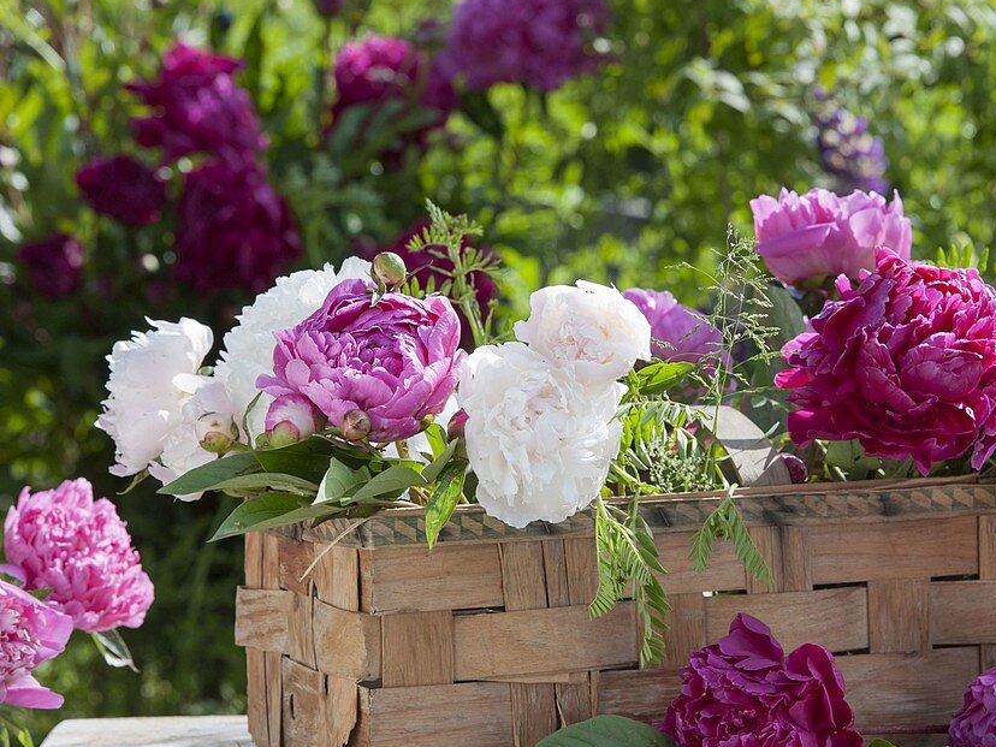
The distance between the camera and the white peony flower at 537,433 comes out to 101.4 centimeters.
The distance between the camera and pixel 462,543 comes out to 110.7 centimeters.
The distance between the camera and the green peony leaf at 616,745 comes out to 110.5 centimeters.
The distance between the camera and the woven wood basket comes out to 113.0 centimeters.
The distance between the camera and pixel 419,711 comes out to 112.4 centimeters.
